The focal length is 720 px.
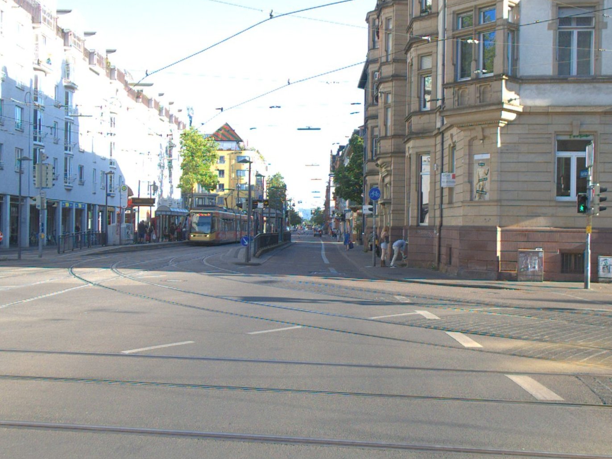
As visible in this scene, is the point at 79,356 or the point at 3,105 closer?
the point at 79,356

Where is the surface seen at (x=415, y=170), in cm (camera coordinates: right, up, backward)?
(471, 244, -3108)

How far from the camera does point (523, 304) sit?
15.4m

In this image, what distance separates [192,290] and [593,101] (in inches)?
581

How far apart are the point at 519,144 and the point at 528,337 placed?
14.4m

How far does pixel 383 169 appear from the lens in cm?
4381

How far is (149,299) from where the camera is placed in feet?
49.3

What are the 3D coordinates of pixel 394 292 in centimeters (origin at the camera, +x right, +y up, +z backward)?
(220, -149, -1775)

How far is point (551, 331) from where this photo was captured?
11158mm

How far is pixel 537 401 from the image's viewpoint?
668 cm

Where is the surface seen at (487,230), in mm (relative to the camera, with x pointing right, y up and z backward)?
(6093, -28, -24098)

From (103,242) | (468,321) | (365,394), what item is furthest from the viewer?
(103,242)

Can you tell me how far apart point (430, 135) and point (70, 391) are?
83.4ft

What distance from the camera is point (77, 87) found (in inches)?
2382

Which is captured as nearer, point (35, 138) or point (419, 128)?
point (419, 128)

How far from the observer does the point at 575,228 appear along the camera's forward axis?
2309cm

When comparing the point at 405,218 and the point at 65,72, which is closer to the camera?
the point at 405,218

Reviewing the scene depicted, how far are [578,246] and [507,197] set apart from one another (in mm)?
2729

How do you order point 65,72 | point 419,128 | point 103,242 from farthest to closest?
point 65,72 > point 103,242 > point 419,128

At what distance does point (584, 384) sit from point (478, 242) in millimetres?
17256

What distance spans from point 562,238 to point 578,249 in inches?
23.3

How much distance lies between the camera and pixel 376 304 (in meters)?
15.1

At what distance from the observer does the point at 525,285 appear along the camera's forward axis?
857 inches
